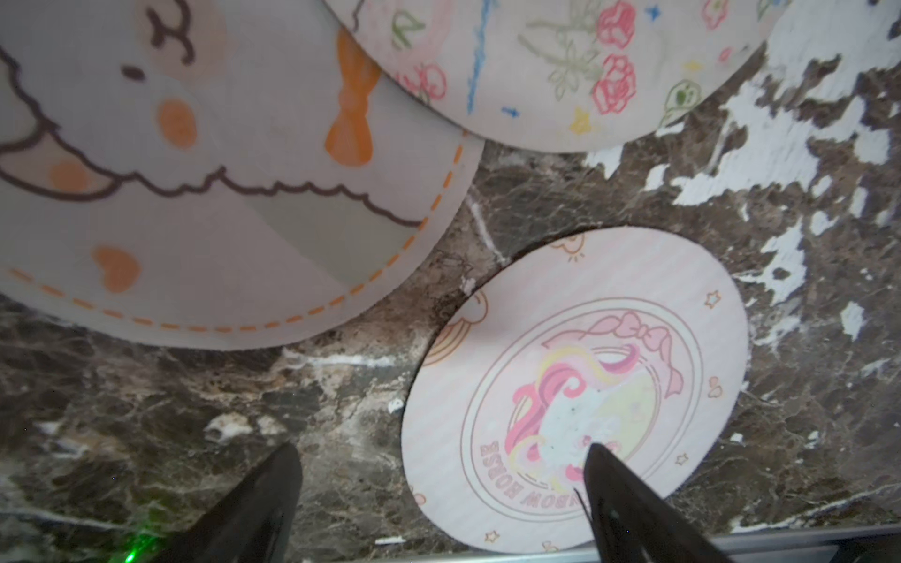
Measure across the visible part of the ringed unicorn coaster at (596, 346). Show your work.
Actual size: about 17.4 cm
Edge pixels: (409, 484), (738, 293)
Apparent size = sqrt((738 - 409)^2 + (484 - 293)^2) = 380 px
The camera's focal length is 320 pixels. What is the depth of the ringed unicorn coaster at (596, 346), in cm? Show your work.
Depth = focal length * actual size / apparent size = 320 * 17.4 / 380 = 14.7 cm
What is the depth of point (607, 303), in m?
0.134
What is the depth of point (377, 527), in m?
0.156
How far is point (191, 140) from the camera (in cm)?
8.9
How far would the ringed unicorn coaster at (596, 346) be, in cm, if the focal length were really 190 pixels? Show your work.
Depth = focal length * actual size / apparent size = 190 * 17.4 / 380 = 8.7 cm
